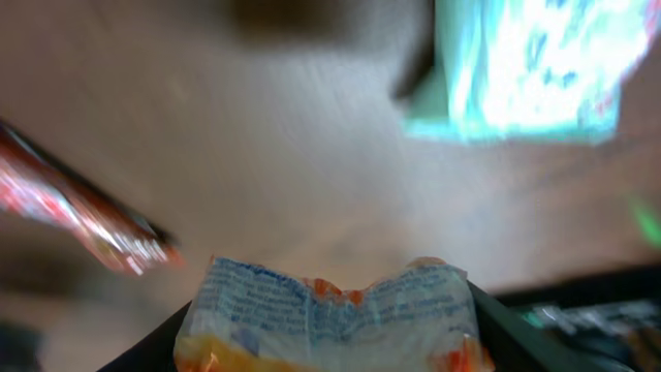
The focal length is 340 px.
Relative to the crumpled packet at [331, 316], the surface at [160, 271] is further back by 200 mm.
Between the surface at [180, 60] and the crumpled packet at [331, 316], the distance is 112 mm.
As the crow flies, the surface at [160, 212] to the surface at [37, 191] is 63 mm.
